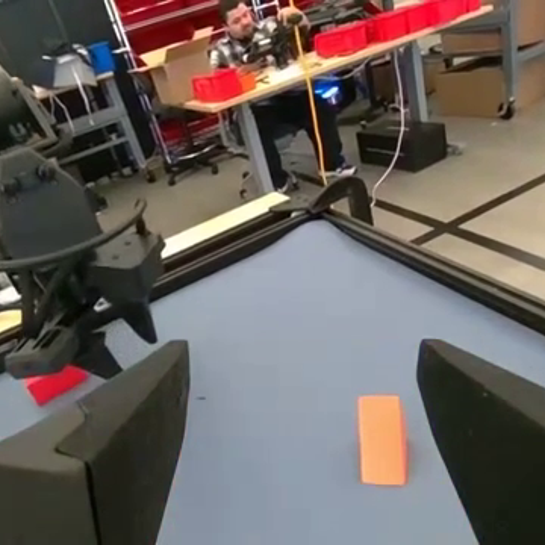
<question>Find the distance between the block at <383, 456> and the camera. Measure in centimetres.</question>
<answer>about 32.7 cm</answer>
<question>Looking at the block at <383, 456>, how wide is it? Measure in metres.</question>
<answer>about 0.031 m</answer>
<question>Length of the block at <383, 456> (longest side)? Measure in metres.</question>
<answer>about 0.058 m</answer>
